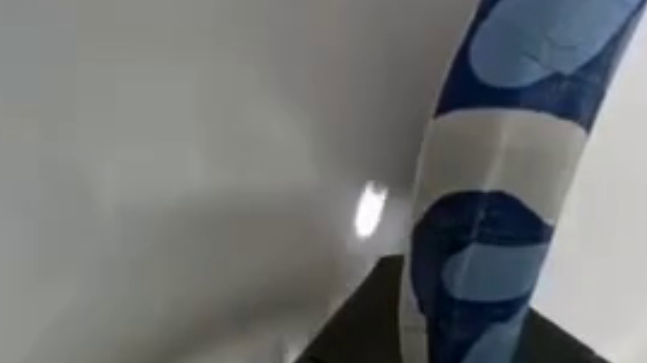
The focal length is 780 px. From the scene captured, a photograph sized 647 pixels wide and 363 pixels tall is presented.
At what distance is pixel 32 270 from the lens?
23.7 cm

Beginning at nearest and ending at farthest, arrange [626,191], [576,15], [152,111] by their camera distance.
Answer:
[576,15]
[626,191]
[152,111]

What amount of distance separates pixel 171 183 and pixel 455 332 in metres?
0.188

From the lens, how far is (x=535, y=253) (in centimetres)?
6.9

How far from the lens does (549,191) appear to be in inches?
2.66

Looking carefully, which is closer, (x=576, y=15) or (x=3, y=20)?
(x=576, y=15)

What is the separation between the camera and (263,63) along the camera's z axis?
0.758 ft

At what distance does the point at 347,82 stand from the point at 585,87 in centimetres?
19.4

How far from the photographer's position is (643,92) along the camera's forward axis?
0.480 ft

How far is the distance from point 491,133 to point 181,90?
16.5 cm

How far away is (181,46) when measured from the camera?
0.210 m

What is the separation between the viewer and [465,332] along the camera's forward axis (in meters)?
0.069

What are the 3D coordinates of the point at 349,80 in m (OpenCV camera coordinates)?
(0.009, -0.034, 0.259)

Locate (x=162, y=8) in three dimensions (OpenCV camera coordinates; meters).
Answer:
(-0.041, -0.044, 0.198)

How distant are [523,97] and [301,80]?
0.600 ft

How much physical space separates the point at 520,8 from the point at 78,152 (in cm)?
17.2

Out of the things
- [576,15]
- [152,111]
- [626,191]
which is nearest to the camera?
[576,15]

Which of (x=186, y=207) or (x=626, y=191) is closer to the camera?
(x=626, y=191)

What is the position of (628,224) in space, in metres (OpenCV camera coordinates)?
(0.062, 0.009, 0.156)

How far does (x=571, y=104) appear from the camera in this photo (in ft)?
0.217

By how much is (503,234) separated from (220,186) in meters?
0.199

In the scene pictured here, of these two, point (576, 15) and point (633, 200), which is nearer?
point (576, 15)

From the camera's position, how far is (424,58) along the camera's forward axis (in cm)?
27.3
